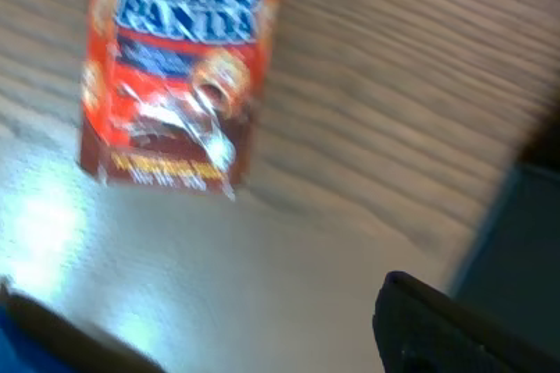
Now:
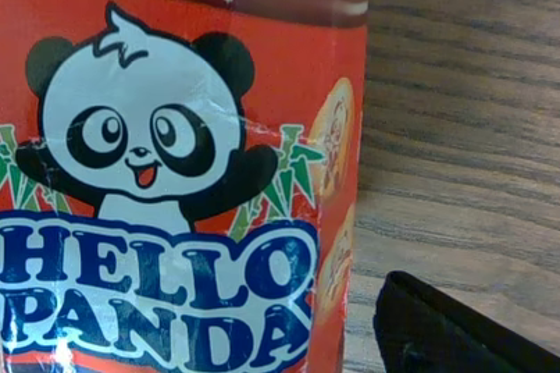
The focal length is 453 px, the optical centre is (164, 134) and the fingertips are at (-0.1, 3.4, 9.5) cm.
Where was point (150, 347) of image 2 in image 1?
[188, 31]
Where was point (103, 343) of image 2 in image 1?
[165, 32]
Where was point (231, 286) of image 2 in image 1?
out of view
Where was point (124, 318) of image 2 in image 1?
[177, 17]
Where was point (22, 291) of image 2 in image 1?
out of view
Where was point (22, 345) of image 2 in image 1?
[127, 27]
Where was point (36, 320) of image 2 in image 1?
[136, 16]
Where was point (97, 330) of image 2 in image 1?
[163, 25]
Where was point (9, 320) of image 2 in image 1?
[125, 12]
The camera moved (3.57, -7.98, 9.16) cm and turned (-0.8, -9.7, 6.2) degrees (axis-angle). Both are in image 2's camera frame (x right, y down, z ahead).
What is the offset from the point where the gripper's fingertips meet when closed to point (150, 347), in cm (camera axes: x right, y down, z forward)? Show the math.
Same point in image 1: (188, 31)
Lens distortion: small
Corrected for the turn = (188, 31) rotated by (0.8, 9.7, -6.2) degrees = (254, 16)
Disparity in y = 16 - 347 = -331 px
Pixels from centre = 16 - 134 = -118 px
Depth = (focal length × move down - pixels from centre × move ahead) / disparity = (453 × (-7.98) - (-118) × 9.16) / (-331) = (-3614.94 - (-1080.88)) / (-331) = -2534.06 / (-331) = 7.7 cm
Right of the camera = (x - centre x) × depth / focal length = (150 - 164) × 7.7 / 453 = -0.2 cm
Down from the camera = (y - centre y) × depth / focal length = (347 - 134) × 7.7 / 453 = 3.6 cm
Offset = (right, down, depth) - fingertips = (-0.2, 3.6, 7.7) - (-0.1, 3.4, 9.5) = (-0.1, 0.2, -1.8) cm
Between the fingers? yes
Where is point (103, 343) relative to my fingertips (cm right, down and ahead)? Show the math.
Same point in image 1: (165, 32)
Lens distortion: small
Corrected for the turn = (165, 32) rotated by (0.8, 9.7, -6.2) degrees = (231, 20)
Disparity in y = 20 - 343 = -323 px
Pixels from centre = 20 - 134 = -114 px
Depth = (focal length × move down - pixels from centre × move ahead) / disparity = (453 × (-7.98) - (-114) × 9.16) / (-323) = (-3614.94 - (-1044.24)) / (-323) = -2570.7 / (-323) = 8.0 cm
Right of the camera = (x - centre x) × depth / focal length = (103 - 164) × 8.0 / 453 = -1.1 cm
Down from the camera = (y - centre y) × depth / focal length = (343 - 134) × 8.0 / 453 = 3.7 cm
Offset = (right, down, depth) - fingertips = (-1.1, 3.7, 8.0) - (-0.1, 3.4, 9.5) = (-1.0, 0.3, -1.5) cm
Between the fingers? yes
